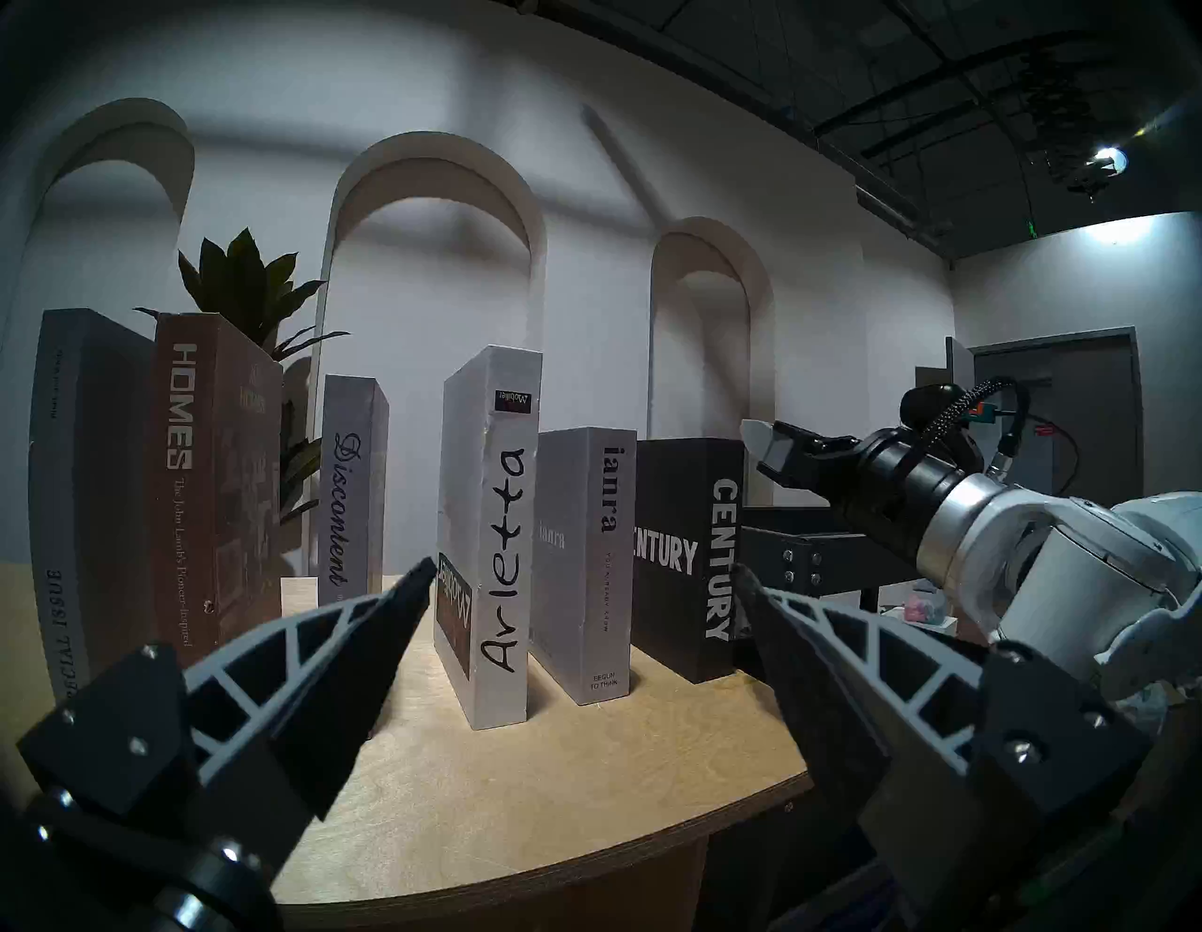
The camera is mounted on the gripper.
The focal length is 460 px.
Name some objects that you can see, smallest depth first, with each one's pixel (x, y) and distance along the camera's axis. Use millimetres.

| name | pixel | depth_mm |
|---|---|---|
| brown book | [213, 440] | 243 |
| gray book | [350, 508] | 278 |
| gray book | [489, 433] | 309 |
| gray book | [581, 580] | 356 |
| black book | [689, 495] | 416 |
| green potted plant | [234, 283] | 1046 |

